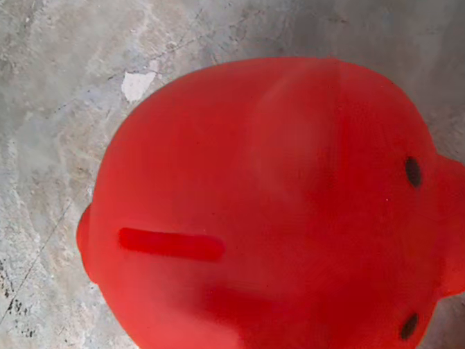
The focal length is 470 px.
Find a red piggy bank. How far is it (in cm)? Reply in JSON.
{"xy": [277, 225], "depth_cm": 11.1}
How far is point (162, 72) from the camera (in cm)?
23.6
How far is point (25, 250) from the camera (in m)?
0.27
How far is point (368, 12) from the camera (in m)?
0.20
